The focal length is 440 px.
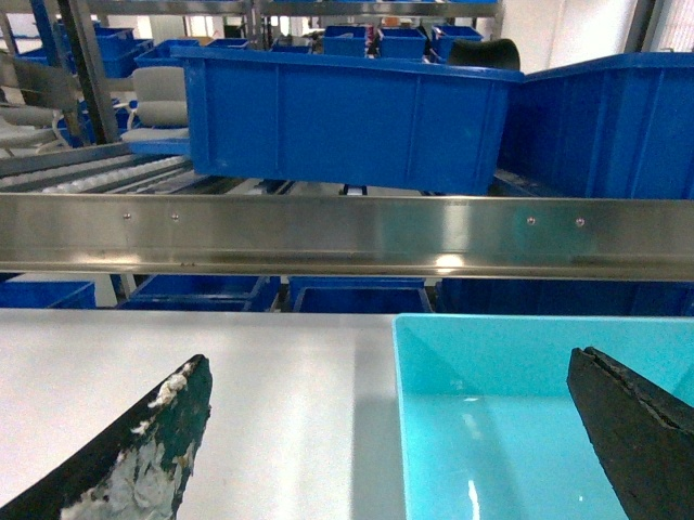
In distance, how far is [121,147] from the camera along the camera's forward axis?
1.14 meters

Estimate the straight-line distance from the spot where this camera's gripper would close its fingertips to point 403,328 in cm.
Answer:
31.3

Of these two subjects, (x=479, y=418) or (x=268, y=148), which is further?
(x=268, y=148)

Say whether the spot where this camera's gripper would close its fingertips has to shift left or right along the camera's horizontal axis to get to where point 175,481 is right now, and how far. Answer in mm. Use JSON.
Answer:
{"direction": "left", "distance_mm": 43}

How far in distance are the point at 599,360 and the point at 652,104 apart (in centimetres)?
49.6

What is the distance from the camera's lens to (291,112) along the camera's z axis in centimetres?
59.6

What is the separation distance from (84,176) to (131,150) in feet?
0.80

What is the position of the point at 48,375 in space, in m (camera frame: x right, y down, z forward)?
(-0.347, 0.119, 0.491)

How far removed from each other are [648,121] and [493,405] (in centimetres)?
34.9

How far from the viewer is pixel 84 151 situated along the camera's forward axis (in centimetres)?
103.3

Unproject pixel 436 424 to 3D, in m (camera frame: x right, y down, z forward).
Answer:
(0.077, 0.148, 0.422)

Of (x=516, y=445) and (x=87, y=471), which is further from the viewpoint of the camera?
(x=516, y=445)

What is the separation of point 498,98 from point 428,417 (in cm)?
43.0

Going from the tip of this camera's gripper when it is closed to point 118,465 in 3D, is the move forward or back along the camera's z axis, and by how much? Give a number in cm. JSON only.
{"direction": "back", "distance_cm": 3.5}

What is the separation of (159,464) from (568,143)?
609 mm

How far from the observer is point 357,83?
579 millimetres

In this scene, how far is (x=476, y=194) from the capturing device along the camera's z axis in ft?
2.13

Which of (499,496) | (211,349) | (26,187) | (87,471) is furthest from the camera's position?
(26,187)

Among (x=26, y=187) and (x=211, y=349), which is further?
(x=26, y=187)

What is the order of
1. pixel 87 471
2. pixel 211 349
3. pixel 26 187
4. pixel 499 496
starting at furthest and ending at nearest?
pixel 26 187, pixel 211 349, pixel 499 496, pixel 87 471

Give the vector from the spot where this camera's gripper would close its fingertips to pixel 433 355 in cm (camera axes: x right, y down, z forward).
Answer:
(6.5, 6.1, 32.6)

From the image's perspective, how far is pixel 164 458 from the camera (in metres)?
0.08

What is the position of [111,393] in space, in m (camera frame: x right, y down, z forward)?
(-0.261, 0.132, 0.465)

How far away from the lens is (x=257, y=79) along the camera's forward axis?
1.900 ft

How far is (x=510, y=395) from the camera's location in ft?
1.49

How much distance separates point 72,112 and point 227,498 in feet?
3.94

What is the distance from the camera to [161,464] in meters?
0.08
